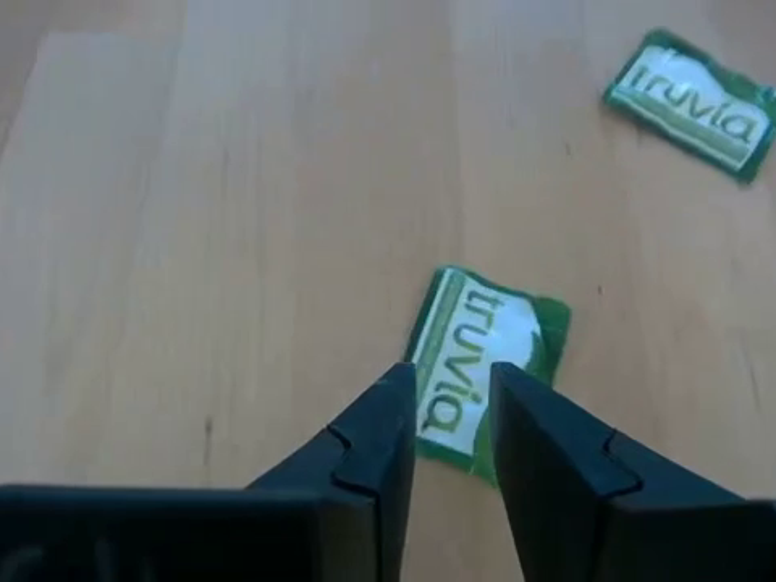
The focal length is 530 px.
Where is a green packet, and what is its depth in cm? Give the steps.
Pixel: (716, 112)
Edge pixels: (628, 63), (772, 141)
Span in pixels = sqrt((772 - 628)^2 + (141 - 63)^2) = 164 px
Physical span: about 5.2 cm
Depth = focal length * physical span / span in pixels = 530 * 5.2 / 164 = 16.8 cm
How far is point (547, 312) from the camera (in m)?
0.142
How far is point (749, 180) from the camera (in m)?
0.160
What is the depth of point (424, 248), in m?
0.149
